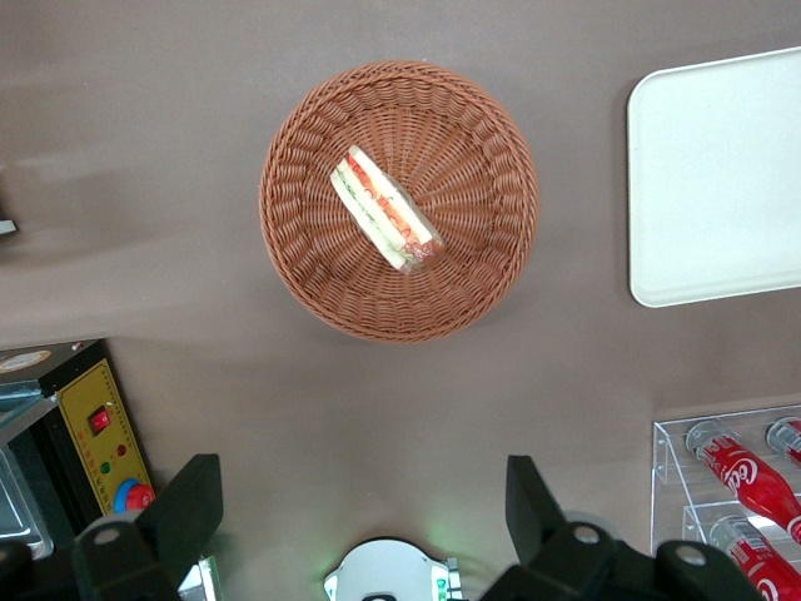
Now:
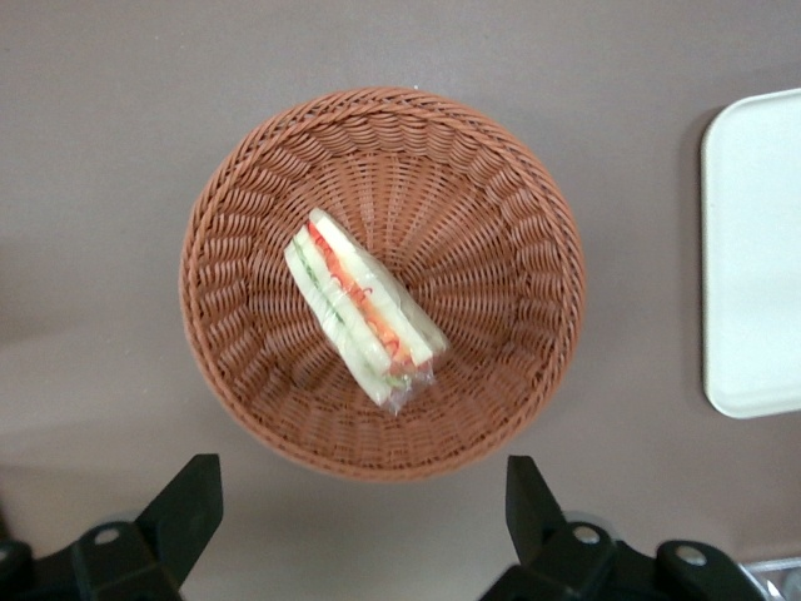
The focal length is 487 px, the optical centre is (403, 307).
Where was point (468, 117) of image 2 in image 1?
[460, 82]
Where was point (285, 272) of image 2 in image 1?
[330, 191]
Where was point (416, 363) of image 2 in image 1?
[421, 243]
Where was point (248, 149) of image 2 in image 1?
[310, 102]
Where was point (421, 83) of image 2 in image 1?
[428, 56]
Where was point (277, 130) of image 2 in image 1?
[330, 89]
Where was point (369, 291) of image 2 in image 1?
[391, 198]
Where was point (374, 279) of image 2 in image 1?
[394, 191]
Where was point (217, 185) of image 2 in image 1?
[287, 127]
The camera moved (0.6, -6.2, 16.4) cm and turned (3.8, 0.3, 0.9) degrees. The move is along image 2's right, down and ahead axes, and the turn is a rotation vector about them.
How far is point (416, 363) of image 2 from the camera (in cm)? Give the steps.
Same point in image 1: (421, 243)
Lens distortion: small
With the camera's turn undone = (421, 243) rotated by (-3.8, -0.3, -0.9) degrees = (418, 275)
Parallax in y = 275 - 363 = -88 px
Pixels from centre = 275 - 307 = -32 px
Depth = (focal length * move down - pixels from centre * move ahead) / parallax = (487 * (-6.2) - (-32) * 16.4) / (-88) = (-3019.4 - (-524.8)) / (-88) = -2494.6 / (-88) = 28.3 cm
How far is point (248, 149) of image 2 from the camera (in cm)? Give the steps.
Same point in image 1: (310, 102)
Lens distortion: small
With the camera's turn undone = (310, 102) rotated by (-3.8, -0.3, -0.9) degrees = (307, 140)
Parallax in x = 307 - 248 = 59 px
Pixels from centre = 307 - 403 = -96 px
Depth = (focal length * move right - pixels from centre * move ahead) / parallax = (487 * 0.6 - (-96) * 16.4) / 59 = (292.2 - (-1574.4)) / 59 = 1866.6 / 59 = 31.6 cm
